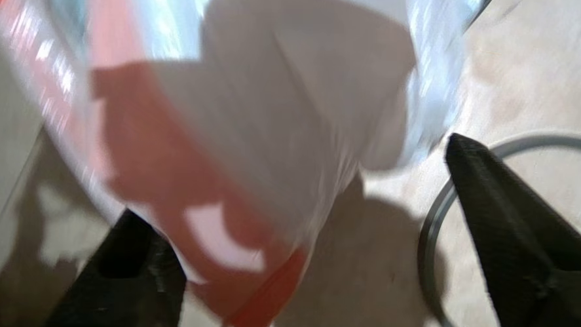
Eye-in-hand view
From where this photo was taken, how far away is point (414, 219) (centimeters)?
43.2 cm
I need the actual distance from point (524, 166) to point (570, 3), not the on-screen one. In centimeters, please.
16.2 cm
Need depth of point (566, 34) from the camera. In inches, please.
15.8 in
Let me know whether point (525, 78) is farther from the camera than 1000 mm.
no
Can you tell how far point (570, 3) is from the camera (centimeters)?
39.7 cm
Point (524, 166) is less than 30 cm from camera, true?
no
